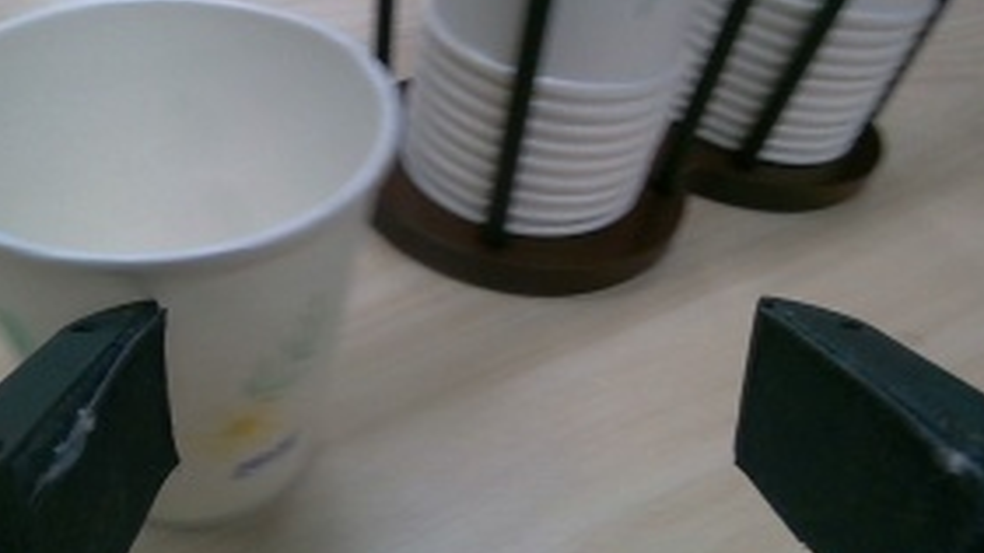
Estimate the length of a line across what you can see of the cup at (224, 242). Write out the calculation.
Real size ≈ 8.0 cm
Edge pixels: (53, 12), (323, 374)
Size in pixels = √((323 − 53)² + (374 − 12)²) = 452 px
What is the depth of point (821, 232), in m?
0.248
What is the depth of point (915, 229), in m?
0.255
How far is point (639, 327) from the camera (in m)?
0.206
